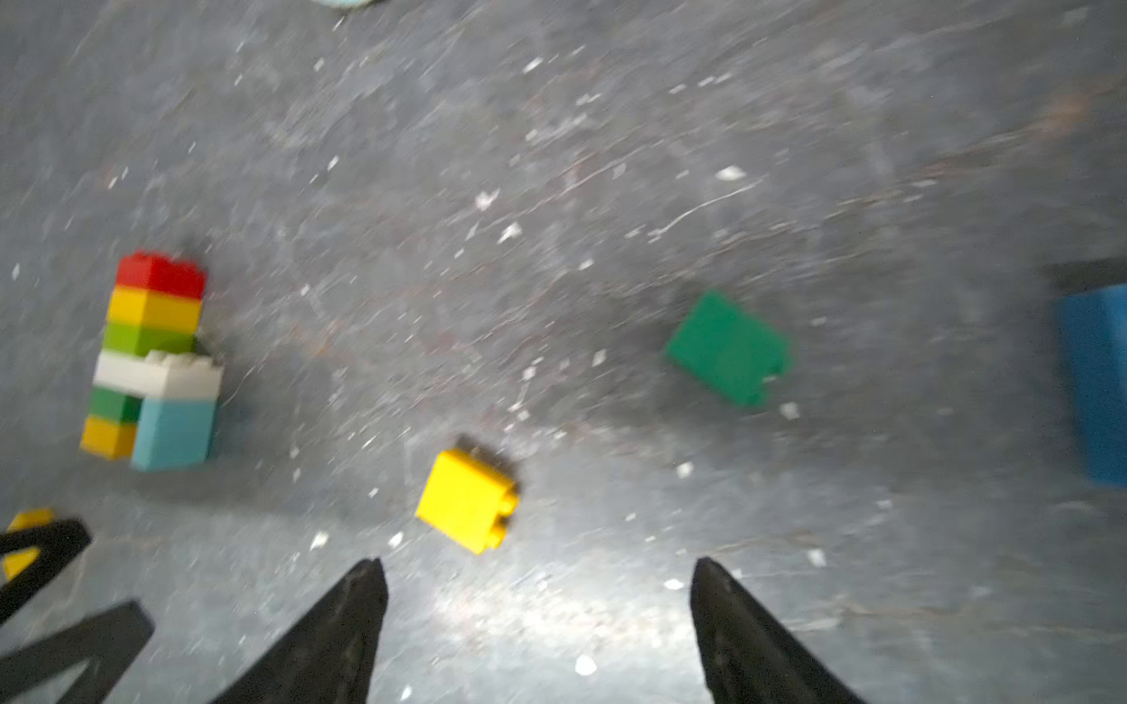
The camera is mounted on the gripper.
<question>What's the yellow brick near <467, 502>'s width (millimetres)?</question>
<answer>42 mm</answer>
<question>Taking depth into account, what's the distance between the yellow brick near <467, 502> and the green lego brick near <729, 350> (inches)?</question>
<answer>5.4 in</answer>
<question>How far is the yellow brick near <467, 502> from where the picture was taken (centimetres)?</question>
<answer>19.3 cm</answer>
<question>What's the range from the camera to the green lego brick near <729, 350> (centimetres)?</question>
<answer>16.8 cm</answer>
